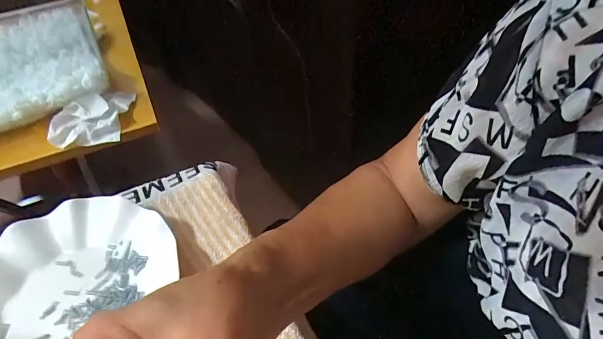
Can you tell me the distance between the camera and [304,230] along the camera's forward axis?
0.777 feet

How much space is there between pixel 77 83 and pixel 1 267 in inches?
10.41

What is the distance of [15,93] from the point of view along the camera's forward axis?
463 millimetres

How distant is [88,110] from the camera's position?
46.9 cm

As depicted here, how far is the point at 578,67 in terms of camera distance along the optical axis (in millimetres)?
190

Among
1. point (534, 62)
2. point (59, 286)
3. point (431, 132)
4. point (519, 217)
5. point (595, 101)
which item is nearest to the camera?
point (595, 101)

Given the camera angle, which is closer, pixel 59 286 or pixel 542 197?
pixel 542 197

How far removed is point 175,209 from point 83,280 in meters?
0.10

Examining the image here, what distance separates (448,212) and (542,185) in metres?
0.10

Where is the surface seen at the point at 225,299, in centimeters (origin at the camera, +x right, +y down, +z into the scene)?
(-3.2, 5.4, 14.8)

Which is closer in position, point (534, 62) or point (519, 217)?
point (534, 62)

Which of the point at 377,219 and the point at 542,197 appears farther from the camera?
the point at 377,219

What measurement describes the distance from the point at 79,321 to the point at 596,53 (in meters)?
0.38

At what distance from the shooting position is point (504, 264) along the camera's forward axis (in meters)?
0.25

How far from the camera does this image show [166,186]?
384 mm

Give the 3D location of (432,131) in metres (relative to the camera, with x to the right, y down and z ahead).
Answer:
(0.097, -0.028, 0.268)

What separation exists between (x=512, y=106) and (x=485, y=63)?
37 millimetres

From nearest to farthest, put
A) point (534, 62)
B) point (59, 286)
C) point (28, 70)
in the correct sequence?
1. point (534, 62)
2. point (59, 286)
3. point (28, 70)

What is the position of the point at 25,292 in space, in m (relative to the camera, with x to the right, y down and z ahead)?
(-0.234, 0.105, 0.297)

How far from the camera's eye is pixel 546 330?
21.3cm

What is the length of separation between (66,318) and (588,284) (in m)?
0.35

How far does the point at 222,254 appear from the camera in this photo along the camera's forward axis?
319mm

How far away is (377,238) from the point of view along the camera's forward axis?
0.29 metres
